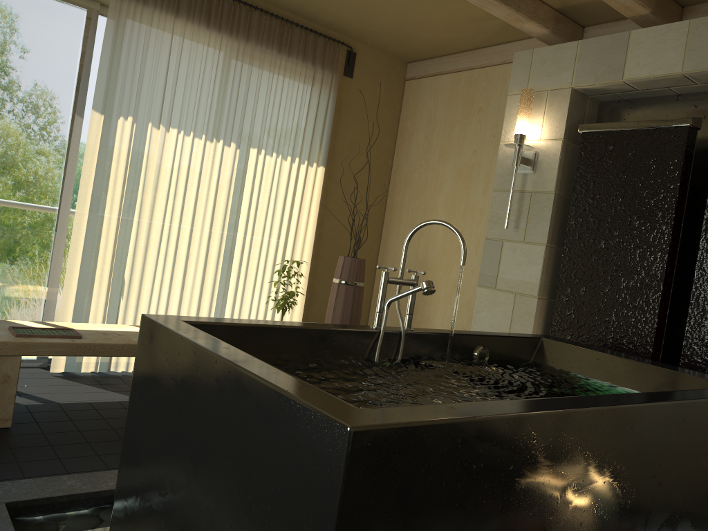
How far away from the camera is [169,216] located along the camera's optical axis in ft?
13.3

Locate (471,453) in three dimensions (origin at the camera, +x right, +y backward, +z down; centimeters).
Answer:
(24, -125, 40)

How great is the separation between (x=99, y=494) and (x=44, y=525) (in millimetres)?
196

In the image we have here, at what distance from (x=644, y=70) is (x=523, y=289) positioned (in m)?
1.35

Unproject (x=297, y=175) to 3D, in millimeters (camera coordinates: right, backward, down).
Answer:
(-423, -4605, -608)

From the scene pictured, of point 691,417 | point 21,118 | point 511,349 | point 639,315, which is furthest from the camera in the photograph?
point 21,118

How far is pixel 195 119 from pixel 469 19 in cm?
194

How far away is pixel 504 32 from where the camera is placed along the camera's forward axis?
420cm

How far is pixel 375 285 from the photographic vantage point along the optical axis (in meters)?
5.21

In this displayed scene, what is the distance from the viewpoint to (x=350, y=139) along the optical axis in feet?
16.1

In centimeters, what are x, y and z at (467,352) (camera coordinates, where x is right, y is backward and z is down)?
(50, -269, 43)

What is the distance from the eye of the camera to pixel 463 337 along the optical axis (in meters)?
2.67

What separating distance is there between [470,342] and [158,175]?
7.74 feet

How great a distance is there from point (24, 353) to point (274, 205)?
2130 millimetres

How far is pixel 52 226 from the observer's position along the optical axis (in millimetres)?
3815

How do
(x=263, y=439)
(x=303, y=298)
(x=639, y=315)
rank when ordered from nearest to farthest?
(x=263, y=439), (x=639, y=315), (x=303, y=298)

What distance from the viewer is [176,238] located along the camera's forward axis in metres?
4.10

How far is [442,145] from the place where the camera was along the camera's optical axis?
15.7ft

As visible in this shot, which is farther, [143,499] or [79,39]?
[79,39]

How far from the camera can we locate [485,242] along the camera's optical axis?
12.9ft

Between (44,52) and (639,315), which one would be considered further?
(44,52)

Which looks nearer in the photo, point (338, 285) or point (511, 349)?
point (511, 349)

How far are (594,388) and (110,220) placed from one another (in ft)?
9.60
